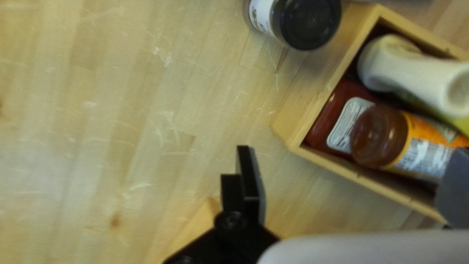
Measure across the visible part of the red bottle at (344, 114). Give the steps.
Physical span ≈ 7.2 cm
Edge pixels: (325, 152), (360, 84)
Span in the image = sqrt((360 - 325)^2 + (152 - 84)^2) = 76 px
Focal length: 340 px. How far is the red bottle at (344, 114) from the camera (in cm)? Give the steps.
Depth = focal length * physical span / span in the image = 340 * 7.2 / 76 = 32.2 cm
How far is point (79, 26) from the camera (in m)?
0.307
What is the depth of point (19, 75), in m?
0.317
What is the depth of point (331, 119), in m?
0.324
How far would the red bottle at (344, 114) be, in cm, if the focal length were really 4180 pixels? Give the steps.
Depth = focal length * physical span / span in the image = 4180 * 7.2 / 76 = 396.0 cm
